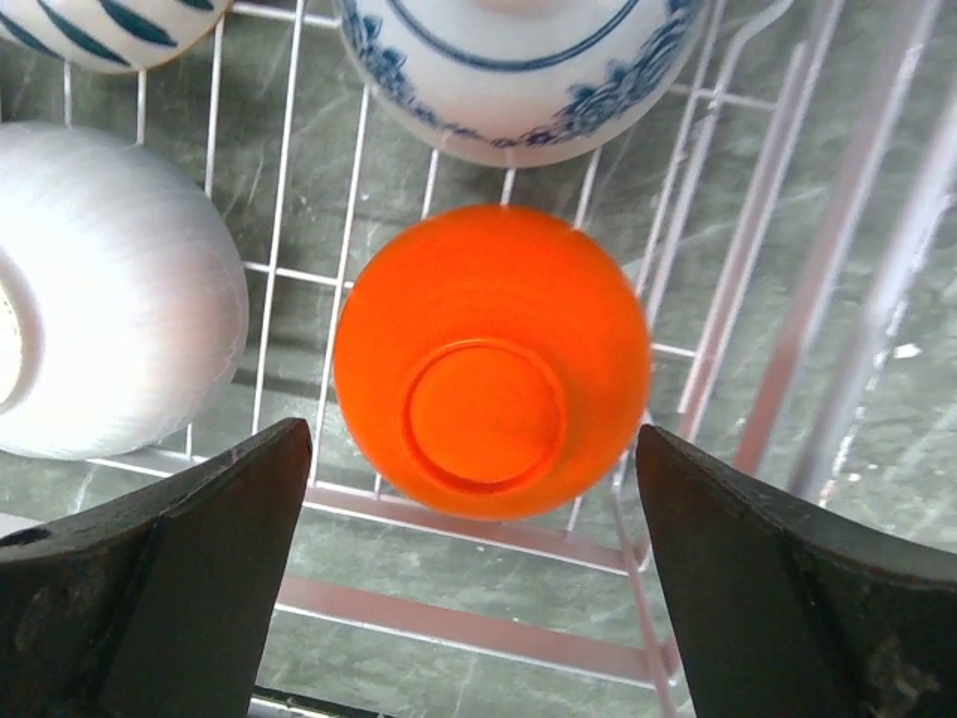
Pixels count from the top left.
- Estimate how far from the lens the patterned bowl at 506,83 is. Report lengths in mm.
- The camera is 151 mm from the patterned bowl at 506,83.
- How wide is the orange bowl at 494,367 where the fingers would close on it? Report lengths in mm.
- About 98 mm, judging by the image.
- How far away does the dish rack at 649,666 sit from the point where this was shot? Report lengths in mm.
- I'd estimate 175 mm.
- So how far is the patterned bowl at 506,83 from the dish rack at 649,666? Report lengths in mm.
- approx 172 mm
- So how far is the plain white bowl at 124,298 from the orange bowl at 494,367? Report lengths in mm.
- Close to 112 mm.
